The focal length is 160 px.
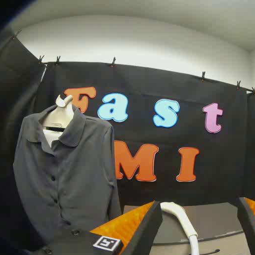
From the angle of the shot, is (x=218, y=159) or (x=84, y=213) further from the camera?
(x=218, y=159)

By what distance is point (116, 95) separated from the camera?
1331 mm

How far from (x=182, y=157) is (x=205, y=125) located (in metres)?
0.382

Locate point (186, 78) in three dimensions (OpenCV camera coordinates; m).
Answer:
(0.487, -0.504, 1.313)

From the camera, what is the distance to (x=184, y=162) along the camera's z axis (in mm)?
1220

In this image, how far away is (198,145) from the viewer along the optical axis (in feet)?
4.026

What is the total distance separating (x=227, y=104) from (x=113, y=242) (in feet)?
4.937

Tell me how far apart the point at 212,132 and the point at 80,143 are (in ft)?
3.614

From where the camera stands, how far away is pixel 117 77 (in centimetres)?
136.8

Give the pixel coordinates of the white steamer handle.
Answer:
[182,219]

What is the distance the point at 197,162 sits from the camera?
1212 millimetres

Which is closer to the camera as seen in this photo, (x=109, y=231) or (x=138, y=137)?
(x=109, y=231)

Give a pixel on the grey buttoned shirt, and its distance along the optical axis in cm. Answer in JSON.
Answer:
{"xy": [65, 175], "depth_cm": 54.4}

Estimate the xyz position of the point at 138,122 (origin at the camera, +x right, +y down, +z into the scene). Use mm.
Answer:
(83, -46, 1284)

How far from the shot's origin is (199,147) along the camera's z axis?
1225 mm

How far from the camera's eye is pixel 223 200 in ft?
3.745

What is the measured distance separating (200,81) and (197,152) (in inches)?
28.74

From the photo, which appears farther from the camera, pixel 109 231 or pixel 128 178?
pixel 128 178

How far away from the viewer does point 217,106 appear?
4.089ft

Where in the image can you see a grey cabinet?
(216, 254)
